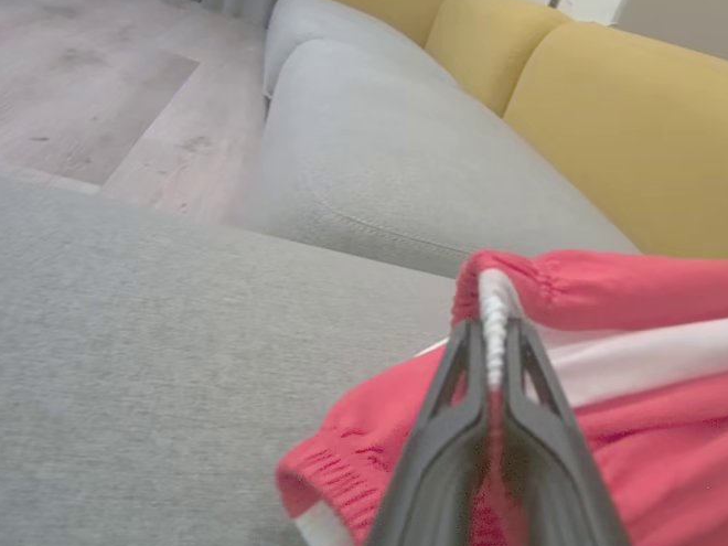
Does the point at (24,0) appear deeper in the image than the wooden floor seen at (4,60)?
Yes

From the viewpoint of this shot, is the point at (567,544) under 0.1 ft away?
No

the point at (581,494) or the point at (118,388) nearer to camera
The point at (581,494)

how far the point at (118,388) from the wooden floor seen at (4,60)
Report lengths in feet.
5.4 ft

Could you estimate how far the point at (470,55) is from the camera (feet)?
6.2 ft

